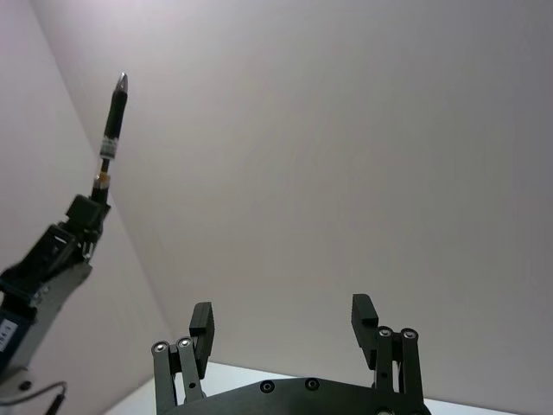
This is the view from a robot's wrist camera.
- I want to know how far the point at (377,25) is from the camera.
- 13.3 in
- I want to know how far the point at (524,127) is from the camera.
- 11.5 in
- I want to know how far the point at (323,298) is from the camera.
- 20.1 in
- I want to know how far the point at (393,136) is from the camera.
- 14.4 in
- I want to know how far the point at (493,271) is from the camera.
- 13.5 in
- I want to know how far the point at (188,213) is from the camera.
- 26.3 in
